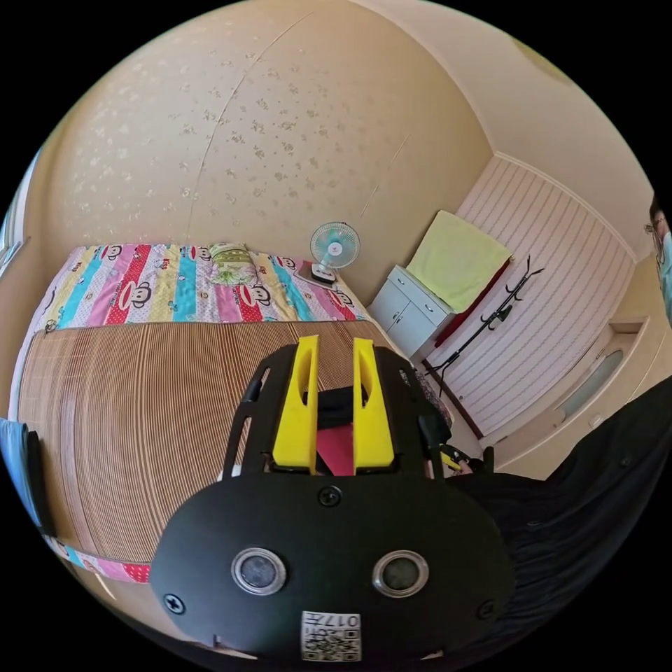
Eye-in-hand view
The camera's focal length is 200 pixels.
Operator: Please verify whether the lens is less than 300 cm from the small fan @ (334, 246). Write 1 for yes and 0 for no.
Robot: 1
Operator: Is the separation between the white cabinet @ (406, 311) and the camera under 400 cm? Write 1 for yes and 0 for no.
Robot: 1
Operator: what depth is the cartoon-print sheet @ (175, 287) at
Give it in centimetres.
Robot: About 63.5 cm
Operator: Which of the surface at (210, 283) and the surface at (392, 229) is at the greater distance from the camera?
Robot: The surface at (392, 229)
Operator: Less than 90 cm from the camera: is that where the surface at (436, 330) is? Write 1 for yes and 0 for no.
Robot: 0
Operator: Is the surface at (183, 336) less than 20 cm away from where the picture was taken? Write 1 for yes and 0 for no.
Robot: 0
